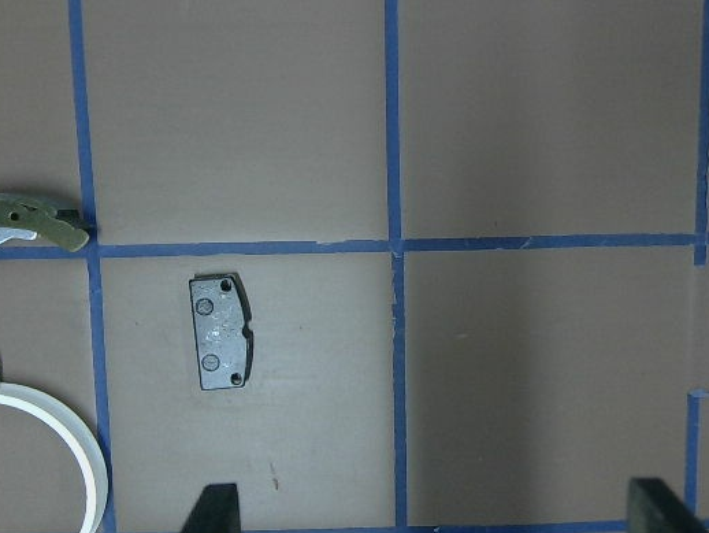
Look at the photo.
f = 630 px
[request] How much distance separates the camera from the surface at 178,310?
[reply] 0.511 m
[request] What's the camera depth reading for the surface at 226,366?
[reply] 0.505 m
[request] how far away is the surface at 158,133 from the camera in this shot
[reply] 0.497 m
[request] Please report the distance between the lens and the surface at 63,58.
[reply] 0.492 m
